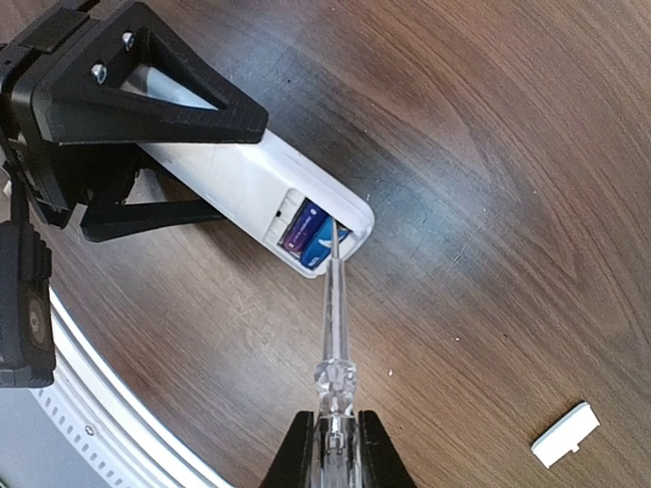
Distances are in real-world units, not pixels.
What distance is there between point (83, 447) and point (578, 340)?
1.331 ft

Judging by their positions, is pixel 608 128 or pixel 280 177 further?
pixel 608 128

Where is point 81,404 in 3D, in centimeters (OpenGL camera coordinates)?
(-21.1, -13.7, -21.7)

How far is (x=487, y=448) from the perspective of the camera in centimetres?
18.2

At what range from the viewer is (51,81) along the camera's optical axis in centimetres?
7.0

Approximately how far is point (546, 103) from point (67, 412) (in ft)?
1.426

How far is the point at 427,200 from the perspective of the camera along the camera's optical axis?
0.176 m

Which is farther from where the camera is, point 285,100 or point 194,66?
point 285,100

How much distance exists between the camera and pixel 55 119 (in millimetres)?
76

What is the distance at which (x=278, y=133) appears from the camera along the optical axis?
183mm

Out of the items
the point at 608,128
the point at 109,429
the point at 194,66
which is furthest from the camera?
the point at 109,429

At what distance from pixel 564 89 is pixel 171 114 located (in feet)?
0.681

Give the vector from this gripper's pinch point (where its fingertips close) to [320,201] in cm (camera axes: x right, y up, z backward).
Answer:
(-0.5, 6.9, -3.0)

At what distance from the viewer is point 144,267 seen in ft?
0.652

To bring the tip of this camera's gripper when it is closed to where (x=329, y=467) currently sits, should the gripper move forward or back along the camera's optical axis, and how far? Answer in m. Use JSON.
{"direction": "back", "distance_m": 0.028}

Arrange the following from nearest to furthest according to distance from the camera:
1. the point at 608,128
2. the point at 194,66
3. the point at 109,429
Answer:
1. the point at 194,66
2. the point at 608,128
3. the point at 109,429

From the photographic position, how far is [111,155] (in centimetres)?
15.1

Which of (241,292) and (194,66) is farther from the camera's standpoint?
(241,292)

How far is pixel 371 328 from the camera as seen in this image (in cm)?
18.5

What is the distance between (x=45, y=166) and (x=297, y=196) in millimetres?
98

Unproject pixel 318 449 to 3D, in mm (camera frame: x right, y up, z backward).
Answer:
(-3, -48, -70)

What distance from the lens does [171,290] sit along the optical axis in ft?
0.648

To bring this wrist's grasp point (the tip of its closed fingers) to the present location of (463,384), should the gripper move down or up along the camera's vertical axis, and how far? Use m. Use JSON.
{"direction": "down", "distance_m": 0.029}

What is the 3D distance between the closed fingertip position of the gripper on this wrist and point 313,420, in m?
0.015

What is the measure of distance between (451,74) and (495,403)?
195mm

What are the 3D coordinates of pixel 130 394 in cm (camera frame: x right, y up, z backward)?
(-14.8, -11.4, -21.0)

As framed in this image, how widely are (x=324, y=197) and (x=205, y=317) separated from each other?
121 mm
